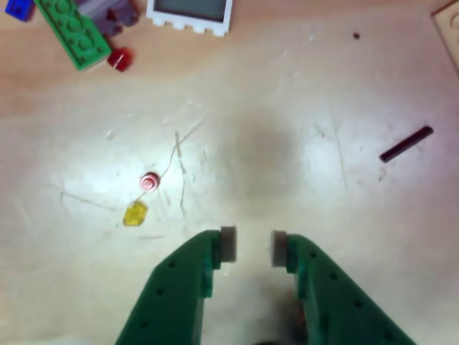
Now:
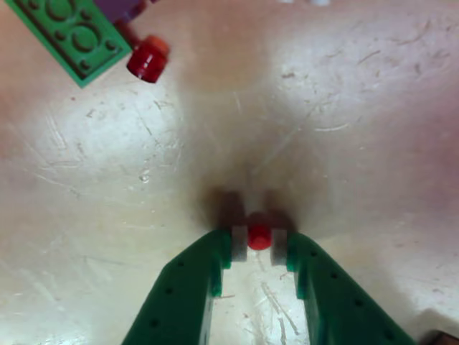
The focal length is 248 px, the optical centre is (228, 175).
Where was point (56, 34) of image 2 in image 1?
moved
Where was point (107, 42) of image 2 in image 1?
moved
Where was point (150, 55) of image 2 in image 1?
moved
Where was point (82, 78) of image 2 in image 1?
moved
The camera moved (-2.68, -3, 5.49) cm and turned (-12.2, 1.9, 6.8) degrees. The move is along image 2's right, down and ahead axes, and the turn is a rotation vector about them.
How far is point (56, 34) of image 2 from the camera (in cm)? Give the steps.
In image 1: it moved, so can't triangulate
Depth: about 4.1 cm
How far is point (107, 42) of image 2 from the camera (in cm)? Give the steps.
In image 1: it moved, so can't triangulate
Depth: about 4.3 cm
